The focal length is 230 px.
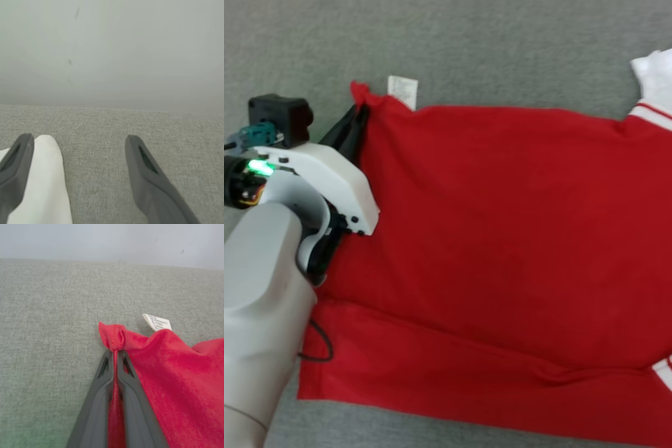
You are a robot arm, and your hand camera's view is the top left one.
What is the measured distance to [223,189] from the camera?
0.128 meters

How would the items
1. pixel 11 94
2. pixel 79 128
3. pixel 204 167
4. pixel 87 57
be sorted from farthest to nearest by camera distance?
pixel 11 94 → pixel 87 57 → pixel 79 128 → pixel 204 167

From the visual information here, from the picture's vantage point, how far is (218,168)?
0.140m

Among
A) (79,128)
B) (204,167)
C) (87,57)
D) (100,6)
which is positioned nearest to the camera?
(204,167)

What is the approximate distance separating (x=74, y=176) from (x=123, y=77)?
33.6 centimetres

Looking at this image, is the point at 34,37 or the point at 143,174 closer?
the point at 143,174

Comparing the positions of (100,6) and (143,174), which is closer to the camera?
(143,174)

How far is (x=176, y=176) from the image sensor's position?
0.137 m

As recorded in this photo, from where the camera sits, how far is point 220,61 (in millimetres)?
408

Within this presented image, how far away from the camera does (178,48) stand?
40.1 cm

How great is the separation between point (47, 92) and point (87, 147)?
0.377 metres

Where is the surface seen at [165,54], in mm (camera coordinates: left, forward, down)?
(-88, 411, -96)

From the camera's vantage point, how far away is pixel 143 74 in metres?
0.445

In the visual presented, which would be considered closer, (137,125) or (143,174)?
(143,174)

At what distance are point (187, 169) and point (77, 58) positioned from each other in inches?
13.53

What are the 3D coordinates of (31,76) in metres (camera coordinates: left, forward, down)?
(0.171, 0.483, -0.075)

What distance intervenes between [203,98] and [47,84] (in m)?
0.312

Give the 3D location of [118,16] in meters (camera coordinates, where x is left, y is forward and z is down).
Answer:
(-0.008, 0.376, -0.149)

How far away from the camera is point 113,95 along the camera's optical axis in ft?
1.600

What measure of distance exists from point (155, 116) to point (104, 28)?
25.3 centimetres

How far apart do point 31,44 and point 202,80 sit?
1.038ft

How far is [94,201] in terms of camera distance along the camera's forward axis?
12.5 centimetres

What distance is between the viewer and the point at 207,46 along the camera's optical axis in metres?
0.392
